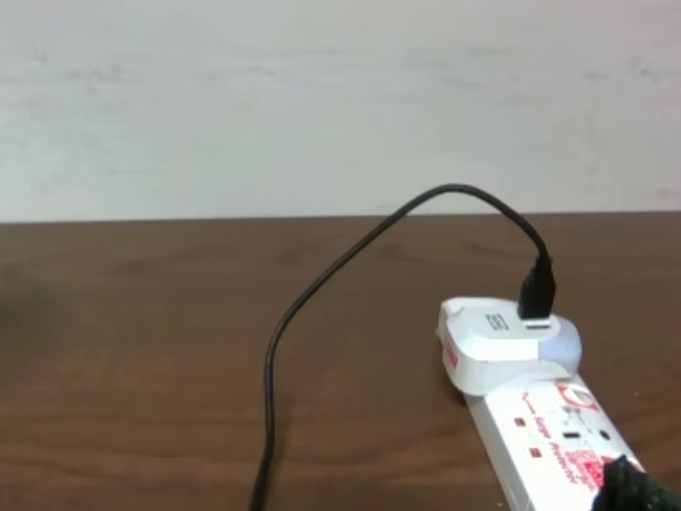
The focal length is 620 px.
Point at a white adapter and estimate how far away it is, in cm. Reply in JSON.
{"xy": [552, 439], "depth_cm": 29.9}
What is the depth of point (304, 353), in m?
0.418
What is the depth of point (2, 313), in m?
0.482
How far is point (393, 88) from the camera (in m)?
0.546
